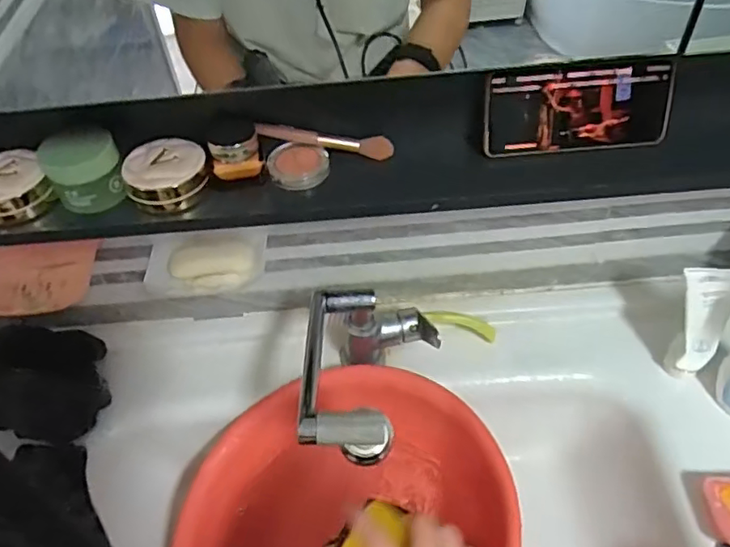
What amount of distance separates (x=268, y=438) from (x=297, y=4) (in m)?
0.619

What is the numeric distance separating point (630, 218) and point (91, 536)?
71.1 centimetres

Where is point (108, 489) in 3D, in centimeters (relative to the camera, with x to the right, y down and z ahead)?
(-31.4, 26.5, 71.1)

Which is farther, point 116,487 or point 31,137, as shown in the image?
point 116,487

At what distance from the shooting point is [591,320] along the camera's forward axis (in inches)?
30.42

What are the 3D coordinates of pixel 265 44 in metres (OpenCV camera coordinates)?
(-0.152, -0.348, 0.884)

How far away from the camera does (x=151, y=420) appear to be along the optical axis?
75.1cm

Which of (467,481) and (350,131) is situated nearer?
(350,131)

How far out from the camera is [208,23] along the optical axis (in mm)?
863

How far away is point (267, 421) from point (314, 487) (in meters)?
0.102

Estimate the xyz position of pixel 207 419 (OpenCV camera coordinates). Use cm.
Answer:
(-21.1, 19.6, 78.0)

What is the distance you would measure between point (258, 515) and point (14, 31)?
133.0 cm

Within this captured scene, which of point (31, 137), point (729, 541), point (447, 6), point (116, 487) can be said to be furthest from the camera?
point (447, 6)

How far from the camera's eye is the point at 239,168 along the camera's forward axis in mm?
524

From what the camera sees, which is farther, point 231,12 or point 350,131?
point 231,12

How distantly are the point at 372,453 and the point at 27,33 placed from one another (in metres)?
1.485

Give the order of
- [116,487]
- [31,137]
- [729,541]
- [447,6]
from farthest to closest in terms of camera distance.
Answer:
[447,6]
[116,487]
[729,541]
[31,137]

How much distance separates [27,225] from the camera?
1.756 feet

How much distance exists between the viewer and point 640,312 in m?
0.794

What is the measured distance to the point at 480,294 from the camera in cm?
78.1

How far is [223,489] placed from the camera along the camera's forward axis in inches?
27.55

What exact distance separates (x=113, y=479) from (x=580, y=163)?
0.660m

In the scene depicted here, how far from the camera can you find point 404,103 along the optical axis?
54.5cm
